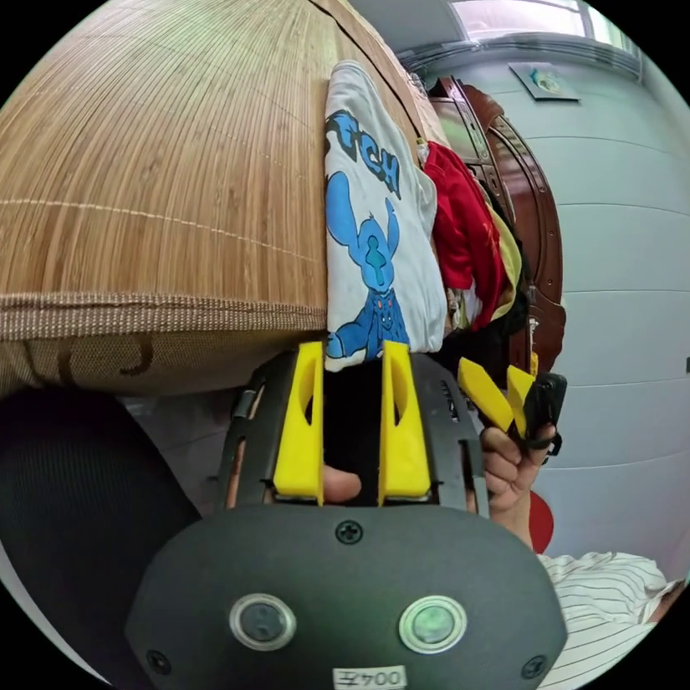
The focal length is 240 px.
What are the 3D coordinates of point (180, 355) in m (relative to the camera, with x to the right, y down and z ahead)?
(-0.094, 0.006, 0.117)

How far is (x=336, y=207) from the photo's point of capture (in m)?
0.19

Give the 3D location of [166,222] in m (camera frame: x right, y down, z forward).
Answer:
(-0.090, -0.062, 0.089)

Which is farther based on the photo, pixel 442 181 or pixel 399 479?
pixel 442 181

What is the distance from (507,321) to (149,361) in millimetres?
1086

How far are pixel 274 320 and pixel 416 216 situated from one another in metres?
0.35

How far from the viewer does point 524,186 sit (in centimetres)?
116.2

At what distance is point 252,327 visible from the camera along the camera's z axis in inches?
5.28

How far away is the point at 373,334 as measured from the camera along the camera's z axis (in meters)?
0.22

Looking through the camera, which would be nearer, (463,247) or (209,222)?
(209,222)

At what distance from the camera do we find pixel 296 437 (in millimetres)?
74

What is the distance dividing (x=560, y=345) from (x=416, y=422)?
1.83 m

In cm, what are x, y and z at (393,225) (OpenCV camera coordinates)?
(6.5, -16.2, 29.3)

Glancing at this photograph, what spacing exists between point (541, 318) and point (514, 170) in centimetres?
110.7

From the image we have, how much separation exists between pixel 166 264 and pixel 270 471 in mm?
104

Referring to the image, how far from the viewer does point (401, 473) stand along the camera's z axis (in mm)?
64

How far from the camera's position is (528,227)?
120.9cm

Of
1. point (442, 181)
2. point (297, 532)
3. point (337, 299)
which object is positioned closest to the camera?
point (297, 532)

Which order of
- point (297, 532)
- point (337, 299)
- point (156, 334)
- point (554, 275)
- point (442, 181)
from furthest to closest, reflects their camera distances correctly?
point (554, 275) > point (442, 181) > point (337, 299) > point (156, 334) > point (297, 532)

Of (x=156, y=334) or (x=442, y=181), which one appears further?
(x=442, y=181)

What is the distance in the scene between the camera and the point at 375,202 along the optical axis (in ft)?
0.85

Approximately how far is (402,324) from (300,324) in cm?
16.8

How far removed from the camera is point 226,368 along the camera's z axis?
0.540ft
